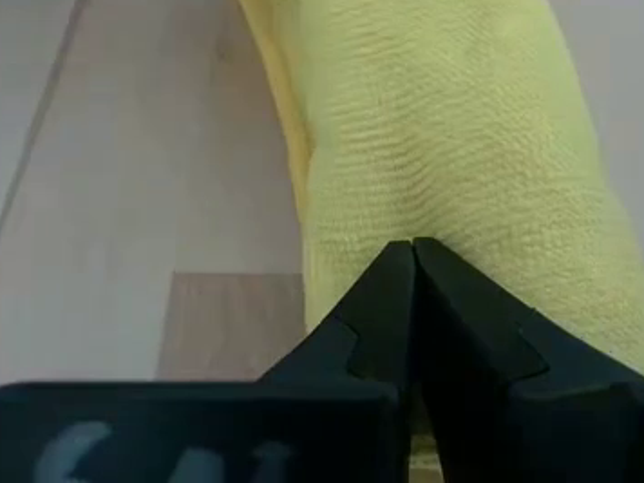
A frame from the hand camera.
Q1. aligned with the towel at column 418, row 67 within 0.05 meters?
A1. yes

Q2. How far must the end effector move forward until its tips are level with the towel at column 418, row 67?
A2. The towel at column 418, row 67: 0.5 inches.

